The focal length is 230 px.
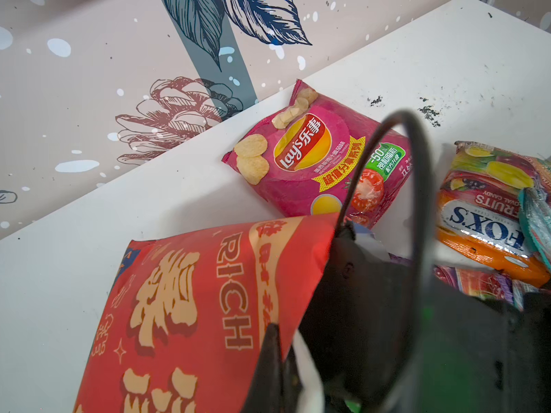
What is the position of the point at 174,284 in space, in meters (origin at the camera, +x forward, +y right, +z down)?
(0.146, -0.063, 0.045)

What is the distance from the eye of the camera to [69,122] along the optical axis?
15.24 inches

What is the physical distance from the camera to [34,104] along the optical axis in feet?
1.154

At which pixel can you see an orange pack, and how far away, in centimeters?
[486,221], 27.6 centimeters

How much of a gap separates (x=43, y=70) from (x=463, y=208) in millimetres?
593

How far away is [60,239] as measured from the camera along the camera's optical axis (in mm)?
438

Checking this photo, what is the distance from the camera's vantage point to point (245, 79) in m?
0.460

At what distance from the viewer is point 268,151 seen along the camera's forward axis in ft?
1.194

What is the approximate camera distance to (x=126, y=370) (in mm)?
146

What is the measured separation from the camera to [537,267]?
10.00 inches

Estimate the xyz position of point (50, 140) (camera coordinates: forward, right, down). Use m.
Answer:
(0.395, -0.379, -0.104)

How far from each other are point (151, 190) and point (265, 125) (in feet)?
0.802

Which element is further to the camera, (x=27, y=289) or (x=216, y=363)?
(x=27, y=289)

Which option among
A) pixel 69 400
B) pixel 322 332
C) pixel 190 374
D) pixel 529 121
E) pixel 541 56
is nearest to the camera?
pixel 322 332

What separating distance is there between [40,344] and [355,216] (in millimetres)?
493

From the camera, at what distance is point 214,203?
1.323 feet

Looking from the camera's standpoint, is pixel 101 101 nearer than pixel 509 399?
No

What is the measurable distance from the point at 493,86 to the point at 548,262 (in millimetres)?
304

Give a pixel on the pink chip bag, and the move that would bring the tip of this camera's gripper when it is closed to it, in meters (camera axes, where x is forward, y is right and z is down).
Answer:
(318, 161), offset (0.232, 0.060, -0.109)
